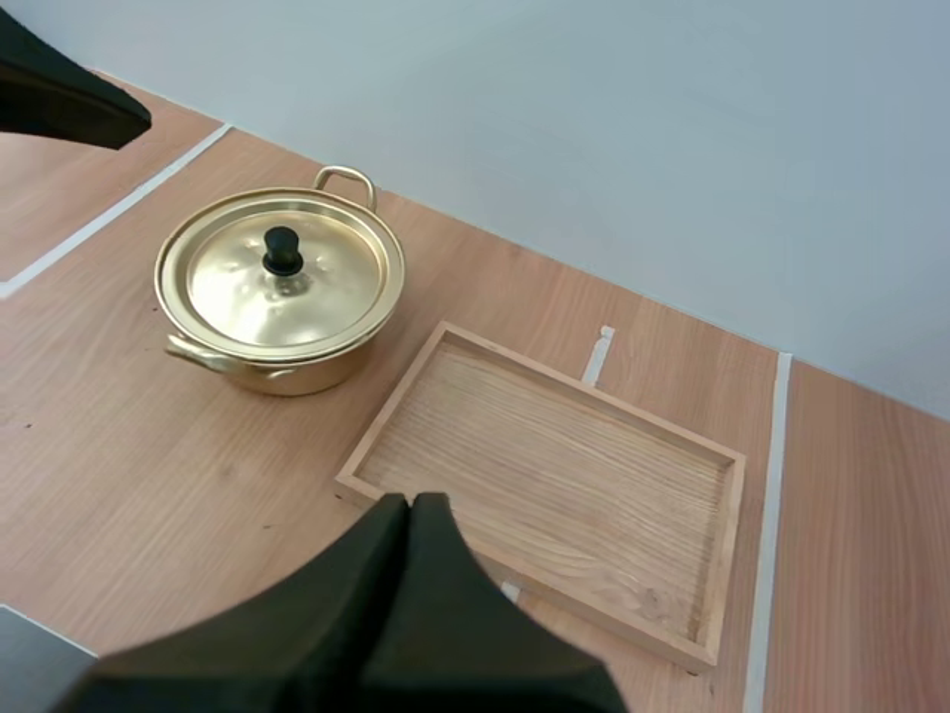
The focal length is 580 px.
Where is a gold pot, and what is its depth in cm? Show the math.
Location: (278, 281)
Edge pixels: (174, 324), (403, 254)
Size in pixels = sqrt((403 - 174)**2 + (324 - 254)**2) = 239 px
True size ~ 16.2 cm
Depth = focal length * true size / size in pixels = 580 * 16.2 / 239 = 39.3 cm
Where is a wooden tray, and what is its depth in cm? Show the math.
Location: (601, 505)
Edge pixels: (388, 400), (730, 570)
Size in pixels = sqrt((730 - 388)**2 + (570 - 400)**2) = 382 px
True size ~ 25.9 cm
Depth = focal length * true size / size in pixels = 580 * 25.9 / 382 = 39.3 cm
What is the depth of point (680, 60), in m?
0.393
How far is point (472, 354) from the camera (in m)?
0.467
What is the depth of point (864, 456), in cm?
48.2
